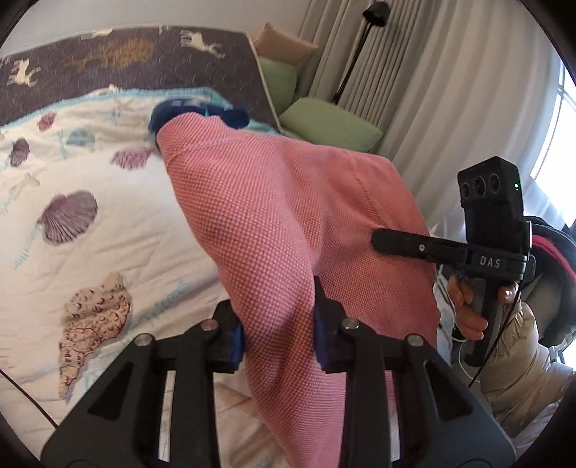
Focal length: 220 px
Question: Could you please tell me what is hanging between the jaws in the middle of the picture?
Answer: It is a piece of soft, pinkish-red cloth.

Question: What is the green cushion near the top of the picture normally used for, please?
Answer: It is normally used for resting or leaning on comfortably.

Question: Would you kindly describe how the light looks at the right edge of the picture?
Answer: Bright light comes in at the right edge, where the view is very pale and washed out.

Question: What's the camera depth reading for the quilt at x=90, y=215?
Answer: It's roughly 22.2 centimeters from the lens.

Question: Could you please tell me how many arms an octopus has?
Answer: Eight arms

